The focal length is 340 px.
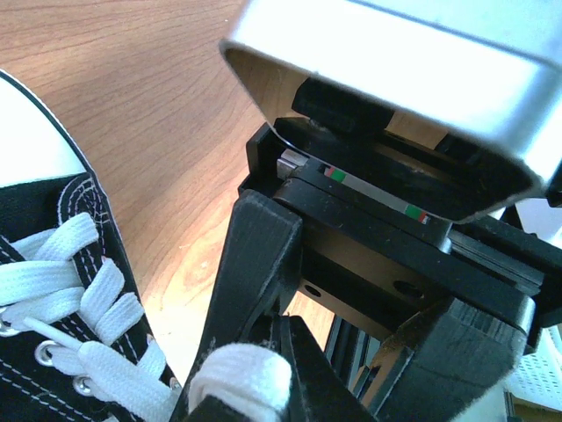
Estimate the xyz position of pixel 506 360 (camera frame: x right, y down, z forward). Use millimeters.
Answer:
(48, 31, 72)

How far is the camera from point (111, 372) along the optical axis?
0.342ft

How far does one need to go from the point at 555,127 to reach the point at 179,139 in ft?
0.725

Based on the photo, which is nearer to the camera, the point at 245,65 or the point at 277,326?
the point at 245,65

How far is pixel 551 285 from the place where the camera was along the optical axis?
3.38 inches

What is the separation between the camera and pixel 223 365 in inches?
2.56

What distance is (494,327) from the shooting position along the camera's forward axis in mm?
74

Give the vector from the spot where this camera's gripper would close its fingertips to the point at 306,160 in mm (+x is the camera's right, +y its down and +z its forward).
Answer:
(7, -49, 4)

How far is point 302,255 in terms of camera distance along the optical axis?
4.11 inches

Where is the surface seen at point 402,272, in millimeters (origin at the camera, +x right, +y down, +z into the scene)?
(30, 14, 82)

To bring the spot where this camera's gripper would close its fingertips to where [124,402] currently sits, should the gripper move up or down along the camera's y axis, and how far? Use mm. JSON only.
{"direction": "down", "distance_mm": 23}

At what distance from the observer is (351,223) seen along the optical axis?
86 mm

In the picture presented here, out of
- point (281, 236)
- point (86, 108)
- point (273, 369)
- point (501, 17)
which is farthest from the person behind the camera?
point (86, 108)

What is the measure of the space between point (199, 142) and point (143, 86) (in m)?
0.050

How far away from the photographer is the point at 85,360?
101mm

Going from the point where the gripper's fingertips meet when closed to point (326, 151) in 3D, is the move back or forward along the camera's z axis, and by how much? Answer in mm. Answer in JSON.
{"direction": "back", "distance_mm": 19}

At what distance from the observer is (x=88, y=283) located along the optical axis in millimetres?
112

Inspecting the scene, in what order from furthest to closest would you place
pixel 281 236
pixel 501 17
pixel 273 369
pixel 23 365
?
pixel 23 365
pixel 281 236
pixel 273 369
pixel 501 17

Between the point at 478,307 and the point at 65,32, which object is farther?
the point at 65,32

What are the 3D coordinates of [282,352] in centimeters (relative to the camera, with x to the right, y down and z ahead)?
(0.1, 3.0, 7.4)

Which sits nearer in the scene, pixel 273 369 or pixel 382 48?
pixel 382 48

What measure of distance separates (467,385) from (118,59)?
23.4 cm

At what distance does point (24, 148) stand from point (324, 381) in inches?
4.92

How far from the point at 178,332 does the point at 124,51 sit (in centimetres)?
17.4

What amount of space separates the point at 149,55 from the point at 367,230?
21.1cm

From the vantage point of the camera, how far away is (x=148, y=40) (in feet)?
0.762

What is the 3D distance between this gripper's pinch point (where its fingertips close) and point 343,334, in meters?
0.239
